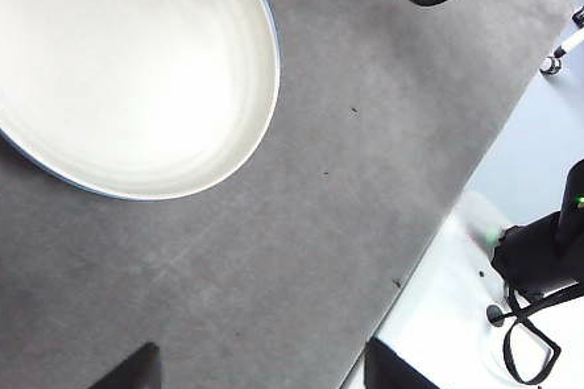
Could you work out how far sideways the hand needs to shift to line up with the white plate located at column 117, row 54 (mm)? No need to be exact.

left 100

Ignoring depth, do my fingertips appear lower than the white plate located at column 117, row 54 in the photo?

yes

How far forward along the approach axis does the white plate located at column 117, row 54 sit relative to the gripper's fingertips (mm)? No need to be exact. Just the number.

311

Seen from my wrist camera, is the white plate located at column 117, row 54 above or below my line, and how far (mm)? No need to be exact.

up 30

